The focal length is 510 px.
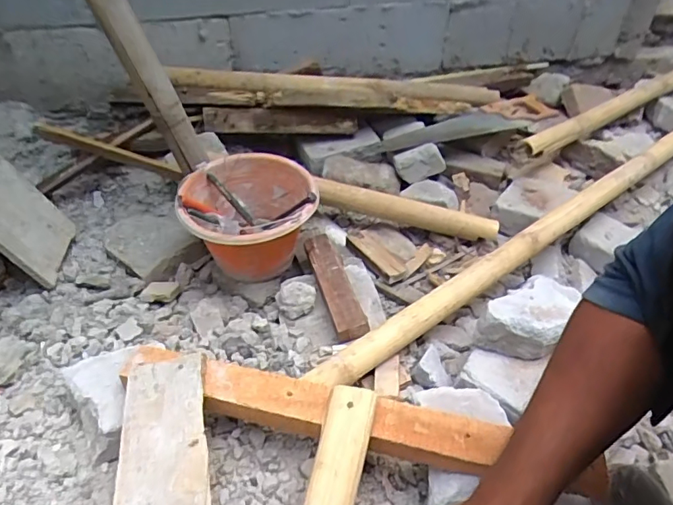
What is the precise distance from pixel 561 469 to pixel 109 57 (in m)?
1.394

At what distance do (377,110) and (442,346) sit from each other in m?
0.684

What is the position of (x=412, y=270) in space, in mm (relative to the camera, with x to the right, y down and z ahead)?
(158, 38, 1064)

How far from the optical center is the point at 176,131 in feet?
3.410

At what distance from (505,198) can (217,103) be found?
732 millimetres

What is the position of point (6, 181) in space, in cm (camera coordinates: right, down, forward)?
(-63.8, -13.7, 98.6)

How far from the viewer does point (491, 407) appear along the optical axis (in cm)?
72.5

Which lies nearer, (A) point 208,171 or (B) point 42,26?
(A) point 208,171

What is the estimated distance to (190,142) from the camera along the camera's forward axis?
1.053m

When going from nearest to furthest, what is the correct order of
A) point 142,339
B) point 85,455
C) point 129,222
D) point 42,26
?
point 85,455
point 142,339
point 129,222
point 42,26

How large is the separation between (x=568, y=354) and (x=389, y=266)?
608 mm

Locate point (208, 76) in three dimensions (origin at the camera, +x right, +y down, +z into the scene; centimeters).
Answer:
(-32.2, -44.3, 128.8)

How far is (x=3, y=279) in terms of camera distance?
1.041m

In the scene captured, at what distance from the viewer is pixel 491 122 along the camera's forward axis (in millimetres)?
1283

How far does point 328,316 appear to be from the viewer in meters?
0.926

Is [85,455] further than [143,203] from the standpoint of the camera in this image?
No

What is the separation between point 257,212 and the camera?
1.082 metres

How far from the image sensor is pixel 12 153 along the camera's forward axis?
1270mm

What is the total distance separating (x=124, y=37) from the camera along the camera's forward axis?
3.206ft

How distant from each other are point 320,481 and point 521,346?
400 millimetres

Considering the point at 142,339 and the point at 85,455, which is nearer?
the point at 85,455

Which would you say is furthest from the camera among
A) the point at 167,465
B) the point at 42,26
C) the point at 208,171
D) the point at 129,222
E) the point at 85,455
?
the point at 42,26

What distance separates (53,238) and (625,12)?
5.467ft
